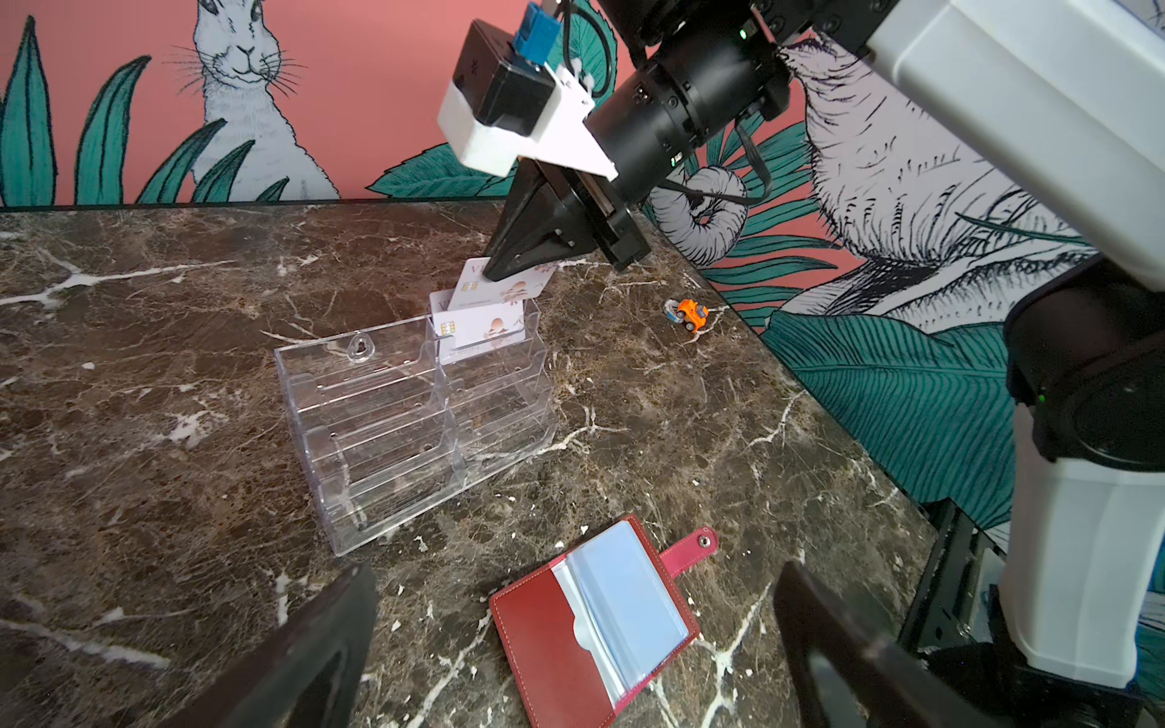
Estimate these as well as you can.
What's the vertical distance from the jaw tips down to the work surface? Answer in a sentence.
The tips are 245 mm up.
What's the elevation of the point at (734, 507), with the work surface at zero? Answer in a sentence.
It's 0 mm up.
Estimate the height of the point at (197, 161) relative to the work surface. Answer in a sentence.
Its height is 23 mm.
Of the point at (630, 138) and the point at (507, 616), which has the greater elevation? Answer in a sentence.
It's the point at (630, 138).
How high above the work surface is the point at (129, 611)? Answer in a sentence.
Its height is 0 mm.
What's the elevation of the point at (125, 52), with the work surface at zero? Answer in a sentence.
Its height is 114 mm.
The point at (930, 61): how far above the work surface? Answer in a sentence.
Its height is 352 mm.
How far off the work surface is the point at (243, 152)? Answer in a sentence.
Its height is 34 mm.
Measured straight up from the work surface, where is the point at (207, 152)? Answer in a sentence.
It's 33 mm up.
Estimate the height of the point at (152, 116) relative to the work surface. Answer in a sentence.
It's 65 mm up.
